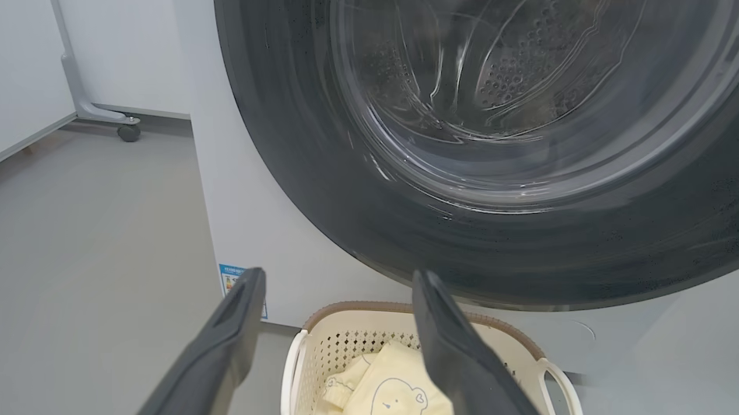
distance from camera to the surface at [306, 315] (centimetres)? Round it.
54 cm

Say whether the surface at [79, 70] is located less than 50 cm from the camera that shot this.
no

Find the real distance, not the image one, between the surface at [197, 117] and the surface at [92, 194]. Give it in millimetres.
635 mm

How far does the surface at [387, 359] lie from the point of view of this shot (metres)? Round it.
0.46 m

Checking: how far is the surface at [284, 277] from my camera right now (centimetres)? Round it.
50 cm

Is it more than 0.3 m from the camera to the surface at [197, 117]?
yes

